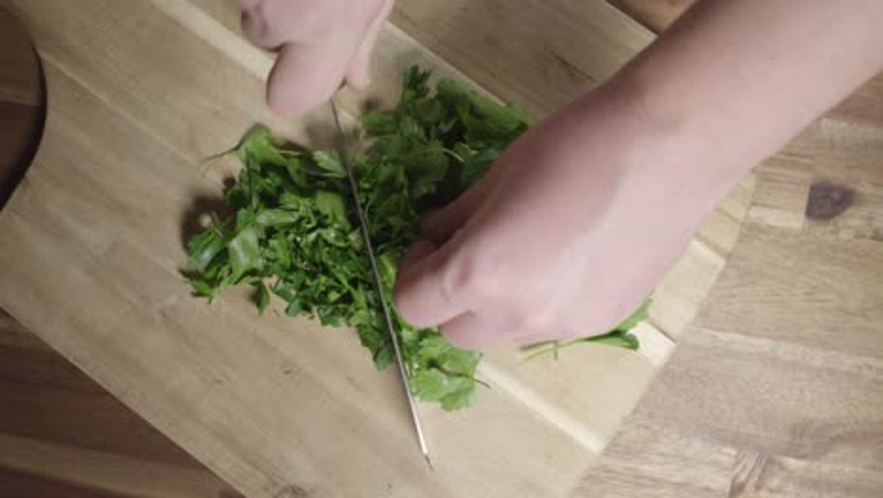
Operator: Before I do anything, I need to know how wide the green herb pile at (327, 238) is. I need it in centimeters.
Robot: 14.1 cm
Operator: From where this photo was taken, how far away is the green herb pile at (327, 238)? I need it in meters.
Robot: 0.628 m
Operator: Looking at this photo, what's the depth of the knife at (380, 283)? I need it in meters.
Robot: 0.618 m
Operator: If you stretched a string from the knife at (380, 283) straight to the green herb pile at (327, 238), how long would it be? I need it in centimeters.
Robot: 3.6 cm
